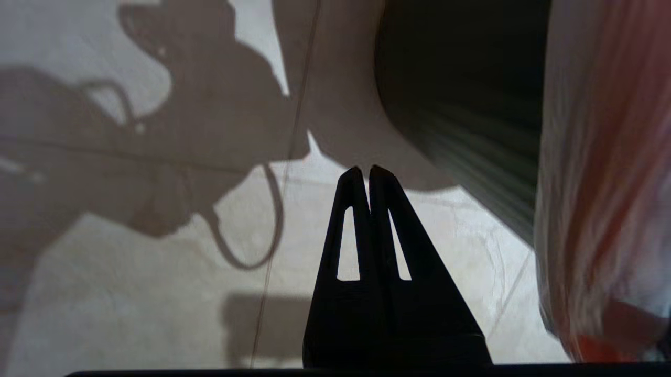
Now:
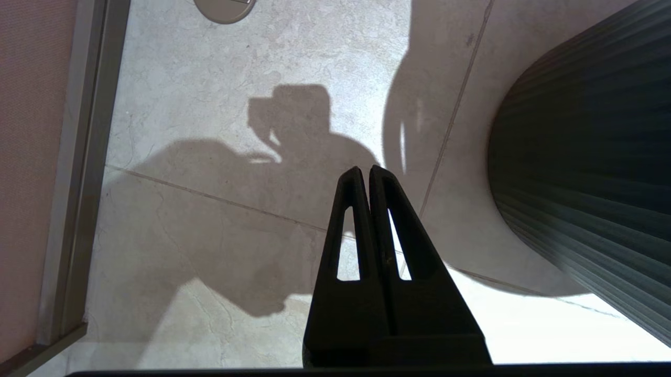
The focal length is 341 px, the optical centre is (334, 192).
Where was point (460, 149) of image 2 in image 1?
[323, 65]
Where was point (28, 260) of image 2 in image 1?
out of view
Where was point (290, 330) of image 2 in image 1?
[181, 268]
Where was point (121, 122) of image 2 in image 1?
out of view
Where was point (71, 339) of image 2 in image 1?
out of view
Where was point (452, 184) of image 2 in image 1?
[320, 102]
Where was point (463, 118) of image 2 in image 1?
[323, 30]
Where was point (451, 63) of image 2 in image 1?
out of view
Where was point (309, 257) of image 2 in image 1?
[185, 195]
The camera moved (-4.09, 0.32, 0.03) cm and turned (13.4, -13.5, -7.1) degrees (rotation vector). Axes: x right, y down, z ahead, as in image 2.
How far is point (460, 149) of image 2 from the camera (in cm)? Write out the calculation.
Match in image 1: (323, 65)
Lens distortion: small
Corrected for the turn = (323, 65) rotated by (-13.4, 13.5, 7.1) degrees = (413, 153)
Shift in x = 413 - 460 = -47 px
Pixels from centre = 413 - 334 = 79 px
Depth = (focal length * move right - pixels from centre * move ahead) / shift = (341 * (-4.09) - 79 * 0.03) / (-47) = (-1394.69 - 2.37) / (-47) = -1397.06 / (-47) = 29.7 cm
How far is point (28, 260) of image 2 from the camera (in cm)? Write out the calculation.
Match in image 1: out of view, so can't triangulate
Estimated depth: about 28.4 cm
